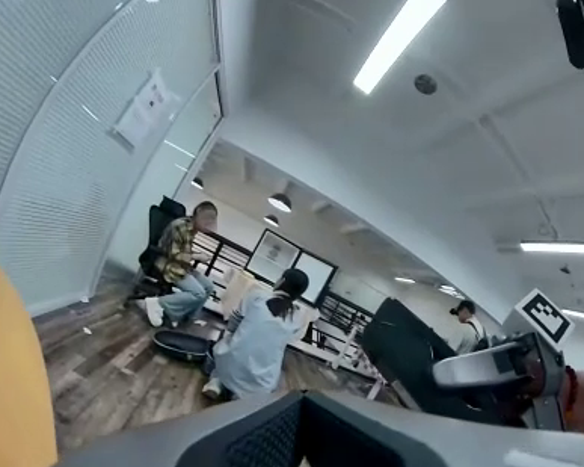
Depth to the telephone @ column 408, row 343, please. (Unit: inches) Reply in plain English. The distance from the camera to the telephone @ column 408, row 343 is 6.8 in.
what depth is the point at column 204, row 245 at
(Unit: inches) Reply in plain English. The point at column 204, row 245 appears at a camera distance of 111.3 in.
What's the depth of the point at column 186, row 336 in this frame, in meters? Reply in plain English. The estimated depth of the point at column 186, row 336 from the camera is 1.619 m.
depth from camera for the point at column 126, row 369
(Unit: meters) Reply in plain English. The z-distance from the camera to the point at column 126, row 369 is 1.003 m.
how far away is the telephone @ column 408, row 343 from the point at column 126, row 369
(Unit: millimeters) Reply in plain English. In the real scene, the point at column 126, row 369 and the telephone @ column 408, row 343 are separated by 1505 mm, point to point.
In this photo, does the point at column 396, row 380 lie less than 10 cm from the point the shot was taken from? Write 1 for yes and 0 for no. 0
